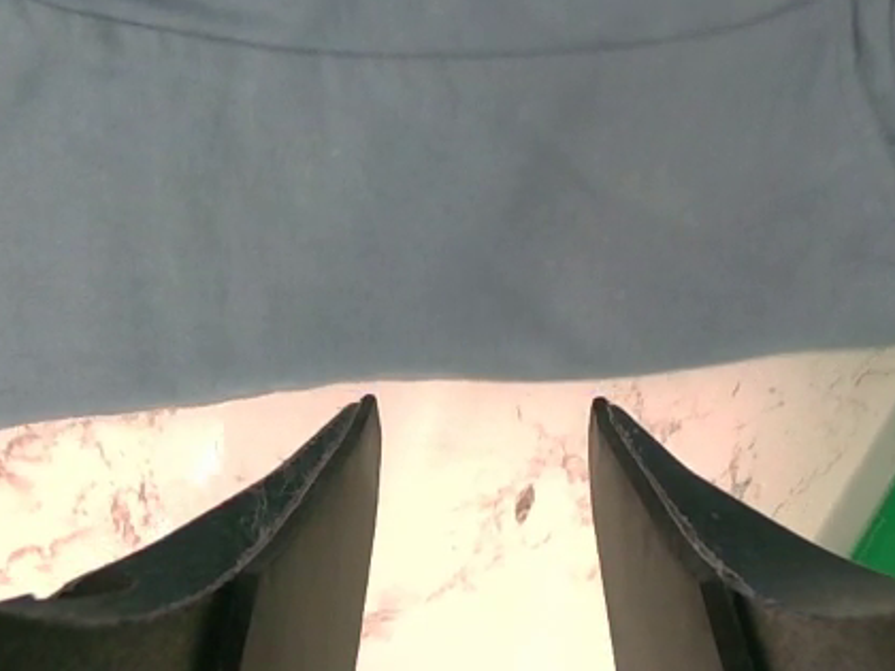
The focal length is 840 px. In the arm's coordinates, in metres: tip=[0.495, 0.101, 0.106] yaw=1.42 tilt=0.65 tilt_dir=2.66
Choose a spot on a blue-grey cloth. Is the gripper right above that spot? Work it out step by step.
Blue-grey cloth: at (220, 96)
Where the gripper would land: (408, 304)
Gap right in the image ~ -0.046 m
Gap up in the image ~ 0.056 m
Image right, in the arm's axes = (cos(yaw), sin(yaw)) = (cos(1.42), sin(1.42)) = (0.150, 0.989)
Image up, in the arm's axes = (-sin(yaw), cos(yaw)) = (-0.989, 0.150)
Move = gap right * image right + gap up * image up = -0.046 * (0.150, 0.989) + 0.056 * (-0.989, 0.150) = (-0.062, -0.037) m
New position = tip + move = (0.495, 0.101) + (-0.062, -0.037) = (0.433, 0.064) m
Distance to move = sqrt((-0.062)**2 + (-0.037)**2) = 0.072 m
Lined up (within 0.02 m)? 0.072 >= 0.02, so no
